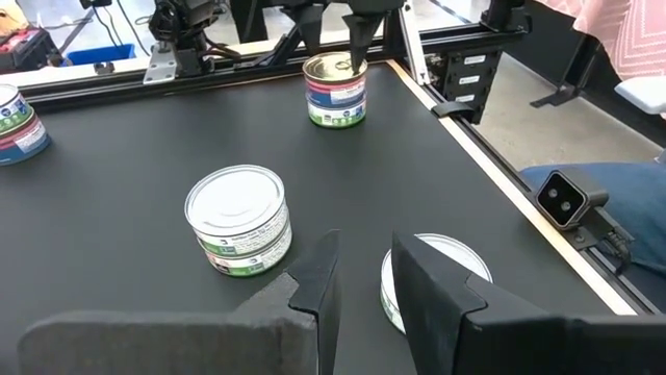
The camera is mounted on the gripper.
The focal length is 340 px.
Give me the range from the camera to point (462, 130). Reply in plain English.
46.5cm from the camera.
Looking at this photo, what's the depth of the silvery pull-tab tin at (336, 89)? Reply in plain English. Answer skip if you can't see it.
Looks like 43.4cm.
